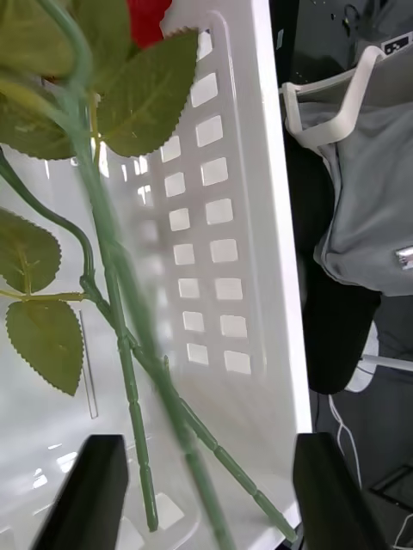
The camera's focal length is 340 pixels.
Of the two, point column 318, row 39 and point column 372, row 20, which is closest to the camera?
point column 372, row 20
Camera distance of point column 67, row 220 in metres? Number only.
0.216
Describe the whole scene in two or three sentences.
A white plastic basket with rows of square holes in its side fills much of the view, with green leafy stems lying across it and a patch of red at the top edge. Two dark gripper fingers reach in from the bottom. To the right, outside the basket, are grey fabric, a white handle-like part, something black and some white cables over a dark floor.
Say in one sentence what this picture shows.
A gripper's two dark fingers point into a white plastic basket holding artificial-looking green stems with leaves and a bit of something red at the top.
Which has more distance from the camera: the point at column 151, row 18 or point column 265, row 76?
point at column 151, row 18
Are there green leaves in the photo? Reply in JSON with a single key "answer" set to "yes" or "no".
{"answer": "yes"}
